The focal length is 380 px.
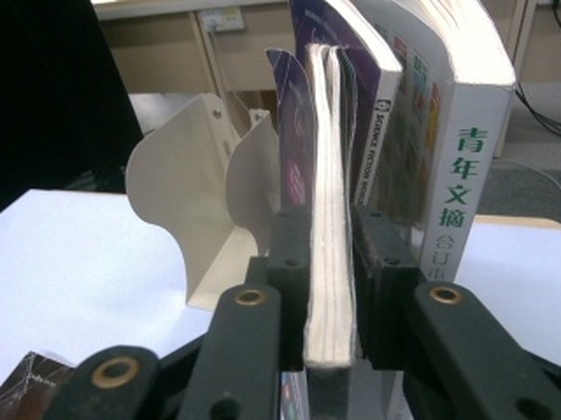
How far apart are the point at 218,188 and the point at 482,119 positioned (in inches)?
13.71

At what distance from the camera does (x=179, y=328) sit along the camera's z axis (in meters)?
0.380

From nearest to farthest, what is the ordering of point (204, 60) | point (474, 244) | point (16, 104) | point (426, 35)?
point (426, 35) → point (474, 244) → point (16, 104) → point (204, 60)

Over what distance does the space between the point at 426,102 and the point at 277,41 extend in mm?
1460

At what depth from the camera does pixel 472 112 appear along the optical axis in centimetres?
11.7

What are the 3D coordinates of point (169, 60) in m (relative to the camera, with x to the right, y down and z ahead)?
(-0.487, -0.659, 1.686)

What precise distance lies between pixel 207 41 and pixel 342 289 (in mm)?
1678

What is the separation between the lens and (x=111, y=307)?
0.418 metres

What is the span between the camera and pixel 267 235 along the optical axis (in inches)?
15.94

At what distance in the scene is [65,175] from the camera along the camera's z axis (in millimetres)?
1659

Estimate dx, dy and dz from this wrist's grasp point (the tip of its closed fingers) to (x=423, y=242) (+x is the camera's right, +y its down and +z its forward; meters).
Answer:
(0.048, 0.007, 0.046)

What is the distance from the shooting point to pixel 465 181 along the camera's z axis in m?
0.133

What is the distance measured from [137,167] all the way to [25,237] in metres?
0.345

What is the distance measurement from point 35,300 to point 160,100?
7.752 ft

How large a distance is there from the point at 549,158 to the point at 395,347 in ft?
5.852

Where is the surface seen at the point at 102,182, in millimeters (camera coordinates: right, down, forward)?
(-790, -121, 1716)

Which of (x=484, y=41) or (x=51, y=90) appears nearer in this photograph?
(x=484, y=41)

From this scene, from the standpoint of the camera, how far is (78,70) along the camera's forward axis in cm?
141.5

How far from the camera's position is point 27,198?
24.86 inches

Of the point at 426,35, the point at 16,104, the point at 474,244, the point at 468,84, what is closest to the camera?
the point at 468,84

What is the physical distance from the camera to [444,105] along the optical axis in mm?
131

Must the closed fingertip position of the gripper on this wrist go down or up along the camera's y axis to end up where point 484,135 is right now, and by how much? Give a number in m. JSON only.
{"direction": "up", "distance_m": 0.031}

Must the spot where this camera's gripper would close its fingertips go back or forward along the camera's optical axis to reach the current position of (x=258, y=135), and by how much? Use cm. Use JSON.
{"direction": "forward", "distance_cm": 24.1}

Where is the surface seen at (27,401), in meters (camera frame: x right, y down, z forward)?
(-0.225, 0.171, 0.343)

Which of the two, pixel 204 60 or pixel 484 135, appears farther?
pixel 204 60

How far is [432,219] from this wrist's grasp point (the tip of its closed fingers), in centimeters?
6.0

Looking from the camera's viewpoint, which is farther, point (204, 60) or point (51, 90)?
point (204, 60)
